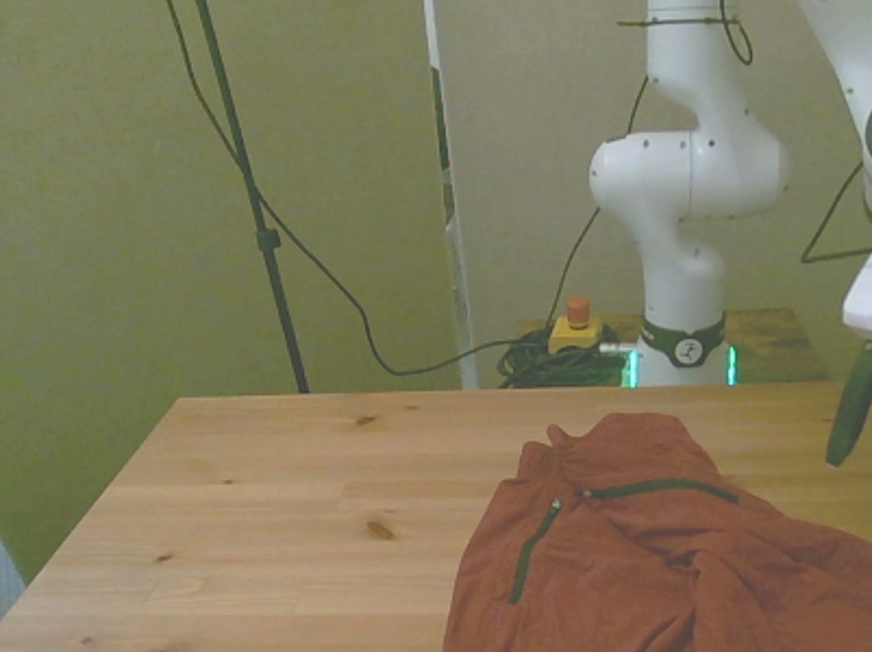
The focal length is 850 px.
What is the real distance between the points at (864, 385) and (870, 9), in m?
0.37
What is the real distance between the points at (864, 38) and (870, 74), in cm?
3.3
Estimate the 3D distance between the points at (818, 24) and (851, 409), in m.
0.38
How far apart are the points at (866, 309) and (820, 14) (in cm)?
32.7
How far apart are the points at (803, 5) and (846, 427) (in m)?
0.41
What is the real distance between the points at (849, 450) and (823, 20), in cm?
41.5
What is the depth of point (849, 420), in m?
0.68
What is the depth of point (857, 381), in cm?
67.7
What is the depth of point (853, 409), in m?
0.68
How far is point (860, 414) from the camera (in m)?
0.67
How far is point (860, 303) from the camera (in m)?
0.65
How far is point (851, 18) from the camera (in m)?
0.78
